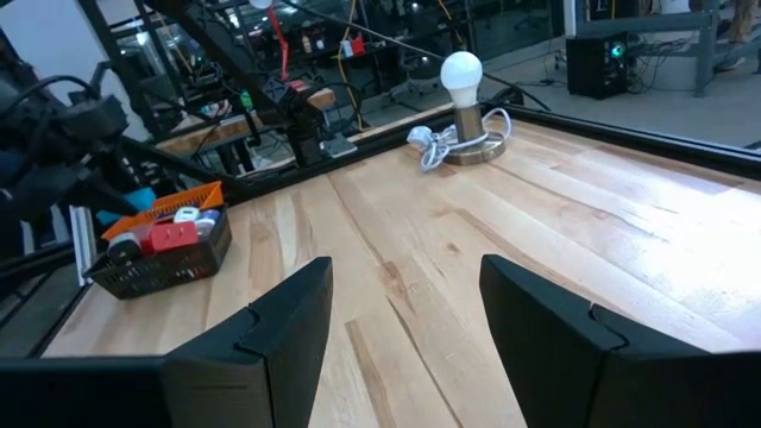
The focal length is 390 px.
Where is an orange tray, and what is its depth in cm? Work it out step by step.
Pixel: (205, 196)
Endpoints: (111, 226), (222, 191)
Span in pixels = √((222 − 111)² + (226 − 191)²) = 116 px
Actual span ≈ 16.6 cm
Distance = focal length × actual span ÷ span in pixels = 390 × 16.6 ÷ 116 = 55.8 cm
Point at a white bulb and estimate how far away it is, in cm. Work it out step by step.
Pixel: (460, 69)
Endpoints: (461, 51), (461, 107)
Span in pixels = 107 − 51 = 56 px
Actual span ≈ 8.2 cm
Distance = focal length × actual span ÷ span in pixels = 390 × 8.2 ÷ 56 = 57.1 cm
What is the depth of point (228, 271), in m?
0.48
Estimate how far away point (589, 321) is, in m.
0.07
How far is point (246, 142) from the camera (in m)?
1.70
